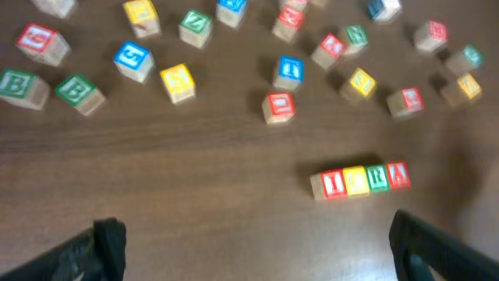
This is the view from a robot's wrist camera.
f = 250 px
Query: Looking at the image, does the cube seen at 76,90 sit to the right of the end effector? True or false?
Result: False.
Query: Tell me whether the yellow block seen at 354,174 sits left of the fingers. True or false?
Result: False.
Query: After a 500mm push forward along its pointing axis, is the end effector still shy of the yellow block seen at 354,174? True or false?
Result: False.
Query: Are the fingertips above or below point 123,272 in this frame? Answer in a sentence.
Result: The fingertips appear above point 123,272 in the frame.
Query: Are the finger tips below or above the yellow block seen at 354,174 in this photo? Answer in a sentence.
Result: In the photo, the finger tips are below the yellow block seen at 354,174.
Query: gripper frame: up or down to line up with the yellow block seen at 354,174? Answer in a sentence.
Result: For pointing at the yellow block seen at 354,174, the required vertical shift in gripper coordinates is down.
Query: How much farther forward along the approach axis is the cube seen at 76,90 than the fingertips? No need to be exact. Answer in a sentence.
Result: The cube seen at 76,90 lies ahead of the gripper tips, along the gripper axis, by 20cm.
